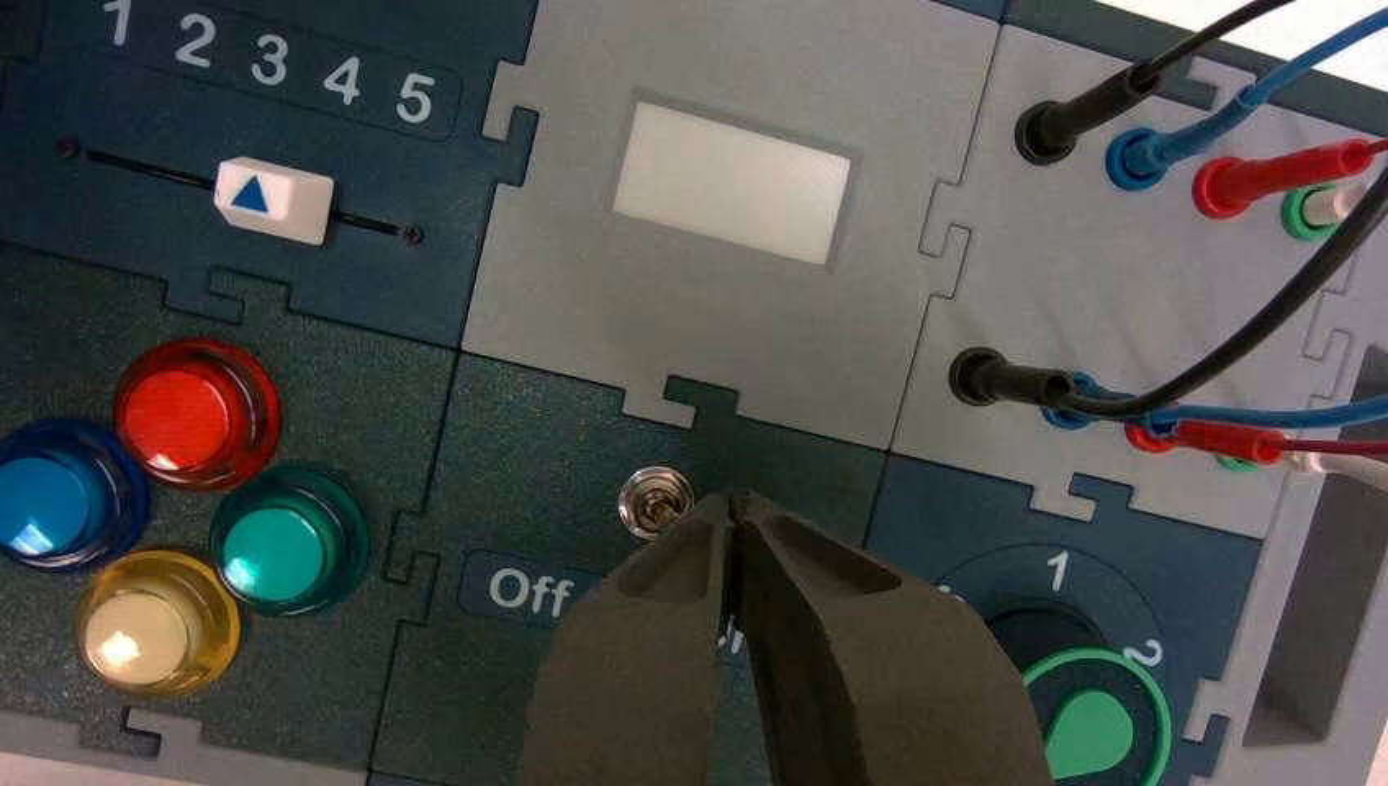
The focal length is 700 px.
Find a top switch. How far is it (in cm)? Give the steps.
Position in the image: (655, 505)
Edges: (622, 523), (681, 473)
Apparent span = sqrt((681 - 622)**2 + (523 - 473)**2) = 77 px
Real span ~ 1.7 cm
Depth = focal length * real span / apparent span = 700 * 1.7 / 77 = 15.5 cm
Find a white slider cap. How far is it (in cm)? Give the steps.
Position in the image: (274, 202)
Edges: (264, 232), (280, 166)
Apparent span = sqrt((280 - 264)**2 + (232 - 166)**2) = 68 px
Real span ~ 1.4 cm
Depth = focal length * real span / apparent span = 700 * 1.4 / 68 = 14.4 cm
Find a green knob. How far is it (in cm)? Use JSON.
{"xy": [1094, 722], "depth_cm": 14.9}
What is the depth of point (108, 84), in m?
0.142
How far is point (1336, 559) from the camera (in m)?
0.174
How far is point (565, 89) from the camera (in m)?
0.149
